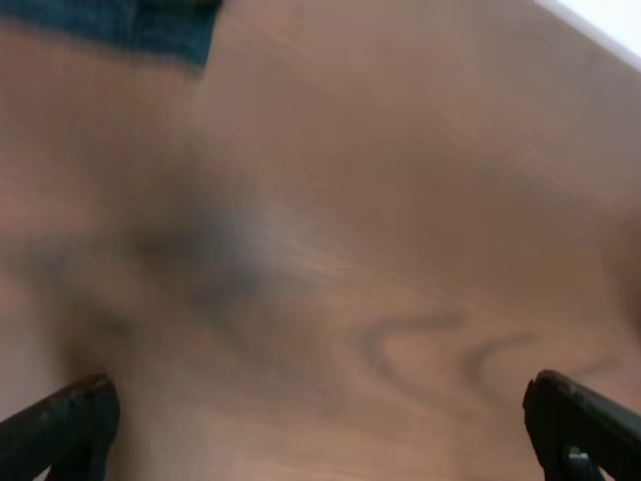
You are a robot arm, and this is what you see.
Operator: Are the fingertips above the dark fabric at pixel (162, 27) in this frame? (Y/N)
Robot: N.
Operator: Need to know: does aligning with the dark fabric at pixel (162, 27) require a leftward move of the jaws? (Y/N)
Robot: Y.
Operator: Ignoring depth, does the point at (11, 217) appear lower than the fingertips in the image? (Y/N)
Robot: N.
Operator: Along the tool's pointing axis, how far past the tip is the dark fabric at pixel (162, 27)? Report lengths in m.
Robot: About 0.253 meters.
